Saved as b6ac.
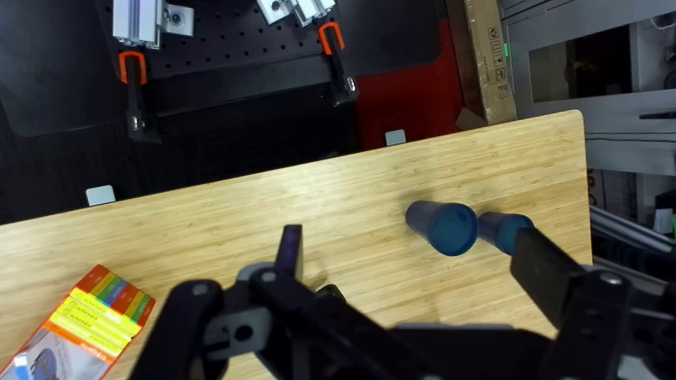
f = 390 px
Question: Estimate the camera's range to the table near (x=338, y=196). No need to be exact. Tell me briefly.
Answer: 0.67 m or so.

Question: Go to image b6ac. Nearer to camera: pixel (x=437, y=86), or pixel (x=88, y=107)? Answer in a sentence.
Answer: I'd say pixel (x=88, y=107).

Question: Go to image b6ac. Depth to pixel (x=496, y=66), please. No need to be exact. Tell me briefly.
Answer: Maybe 1.47 m.

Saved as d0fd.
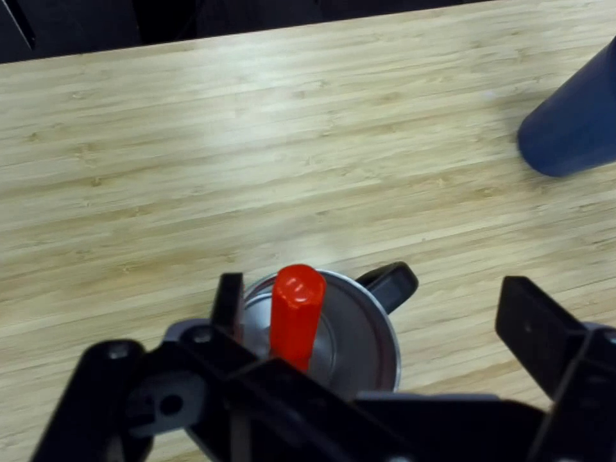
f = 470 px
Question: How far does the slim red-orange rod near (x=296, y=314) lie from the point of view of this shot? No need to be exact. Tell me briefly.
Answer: Maybe 0.21 m.

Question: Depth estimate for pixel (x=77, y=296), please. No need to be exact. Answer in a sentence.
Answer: Pixel (x=77, y=296) sits about 0.30 m away.

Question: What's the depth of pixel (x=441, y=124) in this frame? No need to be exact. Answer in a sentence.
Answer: The camera is 0.38 m from pixel (x=441, y=124).

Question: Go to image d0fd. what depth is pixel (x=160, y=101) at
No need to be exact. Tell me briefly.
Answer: Roughly 0.34 m from the viewpoint.

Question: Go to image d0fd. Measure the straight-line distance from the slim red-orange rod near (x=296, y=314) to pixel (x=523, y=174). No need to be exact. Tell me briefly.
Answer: 0.26 m or so.

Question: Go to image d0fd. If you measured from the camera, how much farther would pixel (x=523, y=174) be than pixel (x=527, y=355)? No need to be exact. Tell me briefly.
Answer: By about 0.24 m.

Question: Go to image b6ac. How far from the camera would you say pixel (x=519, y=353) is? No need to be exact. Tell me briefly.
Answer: About 0.09 m from the camera.

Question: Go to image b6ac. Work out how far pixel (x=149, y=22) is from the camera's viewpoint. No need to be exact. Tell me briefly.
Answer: 0.51 m.

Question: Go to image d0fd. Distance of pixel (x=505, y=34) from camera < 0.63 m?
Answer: yes

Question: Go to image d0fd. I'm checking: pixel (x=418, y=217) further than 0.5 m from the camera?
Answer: no

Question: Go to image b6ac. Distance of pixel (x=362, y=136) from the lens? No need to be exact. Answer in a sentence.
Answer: I'd say 1.54 m.

